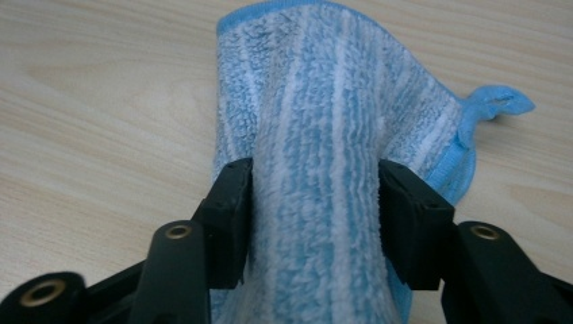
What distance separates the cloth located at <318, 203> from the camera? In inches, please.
2.6 inches
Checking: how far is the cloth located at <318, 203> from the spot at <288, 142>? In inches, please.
0.7 inches
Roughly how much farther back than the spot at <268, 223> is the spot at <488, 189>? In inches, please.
2.5 inches
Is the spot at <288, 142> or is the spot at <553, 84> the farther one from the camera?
the spot at <553, 84>
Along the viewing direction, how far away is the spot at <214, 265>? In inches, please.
2.8 inches
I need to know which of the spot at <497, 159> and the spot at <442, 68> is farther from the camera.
the spot at <442, 68>
